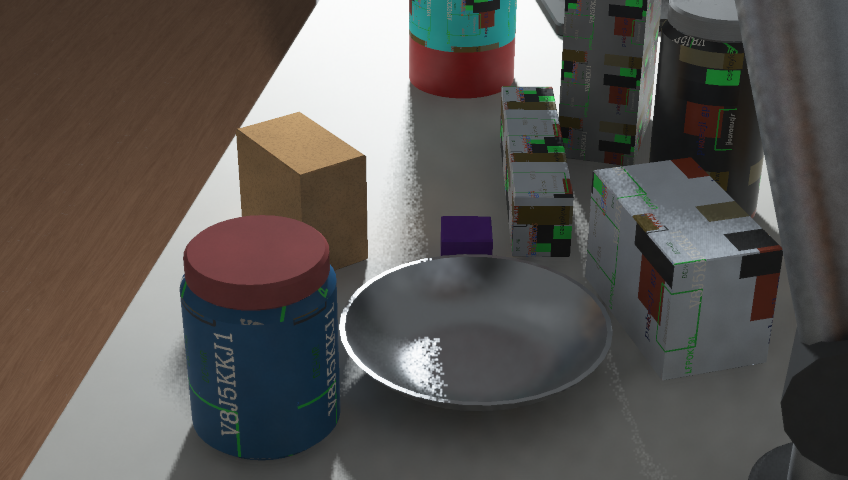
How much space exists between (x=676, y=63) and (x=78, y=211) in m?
1.928

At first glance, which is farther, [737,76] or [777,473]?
[737,76]

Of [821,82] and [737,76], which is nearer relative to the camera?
[821,82]

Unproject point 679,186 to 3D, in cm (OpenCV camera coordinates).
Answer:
(15.3, -3.2, 84.5)

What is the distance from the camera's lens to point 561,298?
0.846 m

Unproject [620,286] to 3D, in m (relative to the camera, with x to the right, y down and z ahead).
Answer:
(0.118, 0.028, 0.846)

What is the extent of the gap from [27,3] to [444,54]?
2.717m

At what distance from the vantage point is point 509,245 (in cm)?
93.8

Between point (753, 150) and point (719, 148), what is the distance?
0.087ft

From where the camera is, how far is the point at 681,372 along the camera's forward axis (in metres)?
0.805

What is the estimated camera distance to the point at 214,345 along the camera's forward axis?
2.308 feet

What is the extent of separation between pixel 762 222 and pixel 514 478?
0.330 m

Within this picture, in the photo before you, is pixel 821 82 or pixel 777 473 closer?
pixel 821 82

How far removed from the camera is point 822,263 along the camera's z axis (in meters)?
0.590

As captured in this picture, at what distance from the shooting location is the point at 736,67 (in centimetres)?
88.5

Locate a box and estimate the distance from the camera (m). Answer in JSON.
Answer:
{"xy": [682, 267], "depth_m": 0.768}

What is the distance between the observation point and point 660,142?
93.6 cm

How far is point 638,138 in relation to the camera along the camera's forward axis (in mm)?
1046
